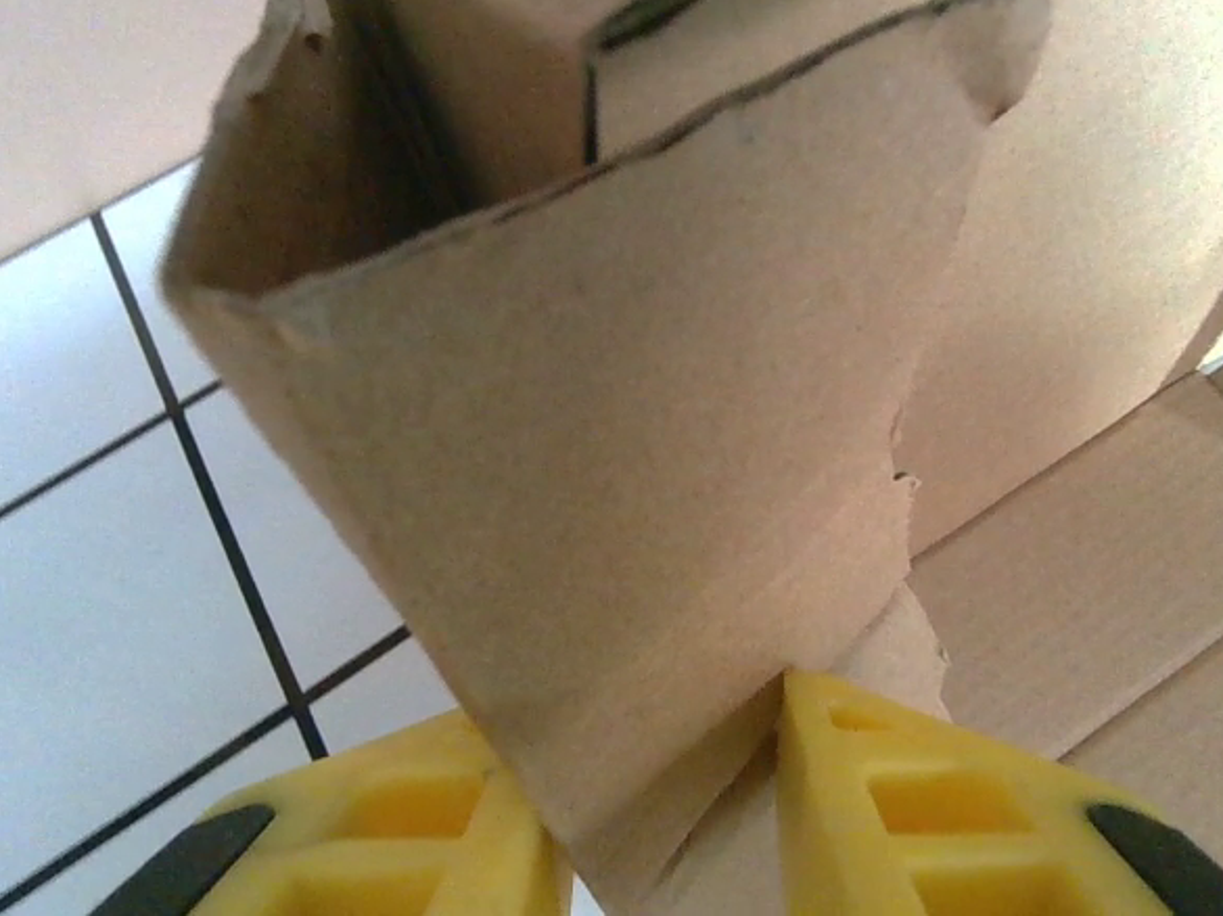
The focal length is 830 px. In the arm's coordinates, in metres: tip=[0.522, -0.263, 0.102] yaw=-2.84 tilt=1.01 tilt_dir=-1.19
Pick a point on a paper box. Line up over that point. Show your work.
Paper box: pixel (624, 373)
Spot straight below the gripper: (673, 719)
Gap right in the image ≈ 0.003 m
Gap up in the image ≈ 0.011 m
Image right, in the arm's axes = (cos(yaw), sin(yaw)) = (cos(-2.84), sin(-2.84)) = (-0.955, -0.297)
Image up, in the arm's axes = (-sin(yaw), cos(yaw)) = (0.297, -0.955)
Move = gap right · image right + gap up · image up = 0.003 · (-0.955, -0.297) + 0.011 · (0.297, -0.955) = (0.000, -0.011) m
Target = tip + move = (0.522, -0.263) + (0.000, -0.011) = (0.522, -0.274) m
Distance to move = √(0.000² + (-0.011)²) = 0.011 m
Lined up to begin with (within 0.02 m)? 0.011 < 0.02, so yes
